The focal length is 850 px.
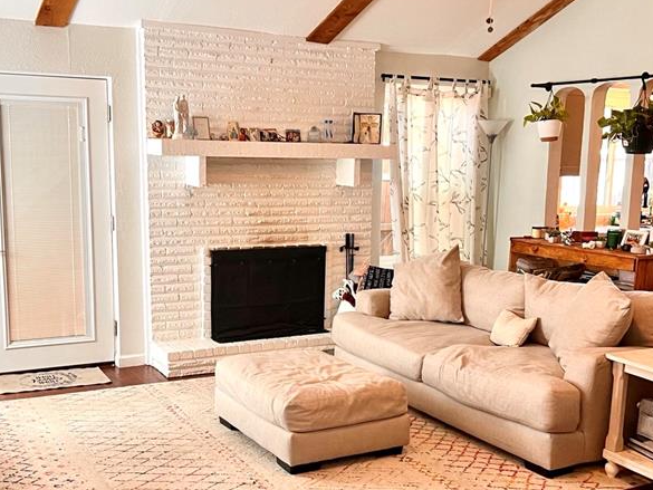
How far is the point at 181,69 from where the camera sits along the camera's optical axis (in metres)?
6.15

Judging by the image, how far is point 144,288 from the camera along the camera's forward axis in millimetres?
6247

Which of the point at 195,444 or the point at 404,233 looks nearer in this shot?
the point at 195,444

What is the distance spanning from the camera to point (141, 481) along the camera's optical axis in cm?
394

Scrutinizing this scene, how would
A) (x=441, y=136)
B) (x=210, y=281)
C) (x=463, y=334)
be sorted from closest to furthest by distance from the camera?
(x=463, y=334)
(x=210, y=281)
(x=441, y=136)

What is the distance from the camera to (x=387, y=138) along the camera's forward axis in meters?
7.20

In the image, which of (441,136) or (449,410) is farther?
(441,136)

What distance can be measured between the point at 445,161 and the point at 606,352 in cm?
358

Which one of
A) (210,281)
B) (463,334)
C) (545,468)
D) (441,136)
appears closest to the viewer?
(545,468)

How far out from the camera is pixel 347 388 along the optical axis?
13.5 ft

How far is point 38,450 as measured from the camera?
4.33 metres

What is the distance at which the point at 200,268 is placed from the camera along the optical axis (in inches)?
249

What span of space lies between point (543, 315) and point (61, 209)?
3345mm

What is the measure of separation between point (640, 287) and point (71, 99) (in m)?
4.14

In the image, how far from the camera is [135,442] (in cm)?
449

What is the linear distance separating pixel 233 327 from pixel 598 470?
10.2 feet

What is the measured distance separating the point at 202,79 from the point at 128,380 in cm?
221

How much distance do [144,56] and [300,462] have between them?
3.27m

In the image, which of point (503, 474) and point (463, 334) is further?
point (463, 334)

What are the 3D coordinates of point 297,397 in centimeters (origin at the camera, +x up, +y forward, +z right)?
(-72, 397, -14)

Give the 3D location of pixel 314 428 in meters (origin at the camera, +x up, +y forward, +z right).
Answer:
(-0.88, 4.03, -0.06)

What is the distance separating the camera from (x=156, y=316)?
6.24 metres

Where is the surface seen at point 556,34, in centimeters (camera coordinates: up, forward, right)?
(168, 700, 184)
